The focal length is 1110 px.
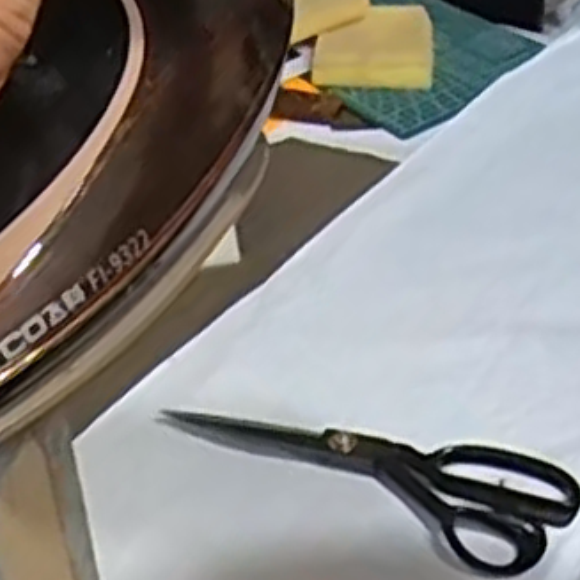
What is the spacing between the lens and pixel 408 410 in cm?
70.1

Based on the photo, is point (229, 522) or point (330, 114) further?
point (330, 114)

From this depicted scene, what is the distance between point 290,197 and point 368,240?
102mm

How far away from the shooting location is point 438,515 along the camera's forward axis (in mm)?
628

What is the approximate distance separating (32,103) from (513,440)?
451 millimetres

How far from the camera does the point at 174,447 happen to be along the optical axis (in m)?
0.686

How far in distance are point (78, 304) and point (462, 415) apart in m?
0.447

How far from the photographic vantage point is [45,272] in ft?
0.893

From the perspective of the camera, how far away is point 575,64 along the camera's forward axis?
1005 mm

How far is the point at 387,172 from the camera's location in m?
0.925

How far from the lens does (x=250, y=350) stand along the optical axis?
750 mm

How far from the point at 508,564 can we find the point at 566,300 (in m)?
0.217

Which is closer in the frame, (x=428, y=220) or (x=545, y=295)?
(x=545, y=295)

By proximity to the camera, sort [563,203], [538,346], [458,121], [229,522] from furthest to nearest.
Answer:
[458,121], [563,203], [538,346], [229,522]

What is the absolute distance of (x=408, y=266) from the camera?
2.661 feet

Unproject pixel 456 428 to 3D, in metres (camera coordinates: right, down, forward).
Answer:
(0.100, 0.083, 0.680)

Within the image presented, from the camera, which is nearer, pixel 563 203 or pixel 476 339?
pixel 476 339

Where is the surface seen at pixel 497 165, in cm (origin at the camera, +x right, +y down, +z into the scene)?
(16.8, -10.0, 89.2)

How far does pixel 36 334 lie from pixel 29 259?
0.059 ft

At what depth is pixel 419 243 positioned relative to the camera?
82.5 cm

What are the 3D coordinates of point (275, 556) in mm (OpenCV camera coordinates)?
(-8, 143, 620)

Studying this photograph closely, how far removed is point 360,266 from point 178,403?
0.185 meters

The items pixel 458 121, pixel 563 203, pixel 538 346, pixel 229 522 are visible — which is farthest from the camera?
pixel 458 121
